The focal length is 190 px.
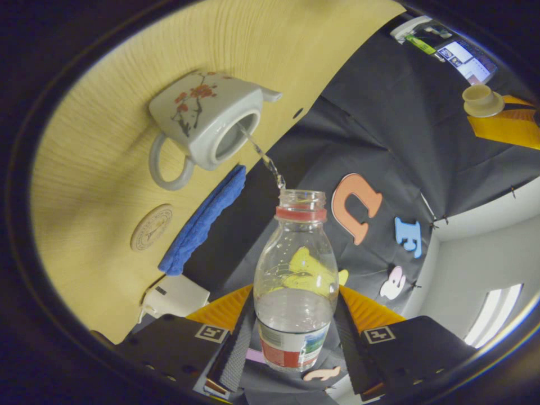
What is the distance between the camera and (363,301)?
0.092m

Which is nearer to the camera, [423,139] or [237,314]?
[237,314]

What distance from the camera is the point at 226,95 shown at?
0.257 feet

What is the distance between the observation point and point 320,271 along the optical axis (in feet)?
0.320

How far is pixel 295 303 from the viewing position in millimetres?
93

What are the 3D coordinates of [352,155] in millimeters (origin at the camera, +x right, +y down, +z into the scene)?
(445, -298, 878)

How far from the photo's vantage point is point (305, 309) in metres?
0.090

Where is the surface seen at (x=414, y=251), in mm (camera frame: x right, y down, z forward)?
(1022, 401, 937)

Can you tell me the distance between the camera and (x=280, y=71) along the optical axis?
0.614ft

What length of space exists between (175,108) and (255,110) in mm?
51

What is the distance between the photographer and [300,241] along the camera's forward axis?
10.5 cm

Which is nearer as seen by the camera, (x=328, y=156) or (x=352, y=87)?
(x=352, y=87)

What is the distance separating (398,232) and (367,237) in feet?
1.035

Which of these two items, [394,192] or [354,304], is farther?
[394,192]

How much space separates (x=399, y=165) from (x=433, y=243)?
205.1cm

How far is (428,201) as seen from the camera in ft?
3.247

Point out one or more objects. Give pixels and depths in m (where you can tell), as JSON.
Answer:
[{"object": "open teapot", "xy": [206, 126], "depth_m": 0.077}, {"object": "lid", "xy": [479, 100]}]

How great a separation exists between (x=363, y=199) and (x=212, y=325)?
0.935m
